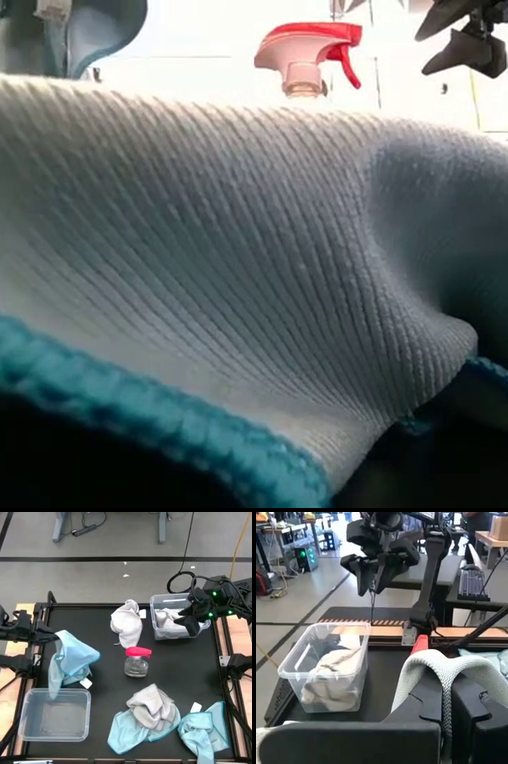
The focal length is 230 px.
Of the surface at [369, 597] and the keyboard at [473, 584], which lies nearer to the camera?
The keyboard at [473, 584]

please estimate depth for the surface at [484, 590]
1.07 m

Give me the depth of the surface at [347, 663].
0.64 m

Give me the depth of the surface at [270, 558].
4.79 m

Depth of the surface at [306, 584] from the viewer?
4.62 m

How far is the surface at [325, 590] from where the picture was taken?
4.24 m

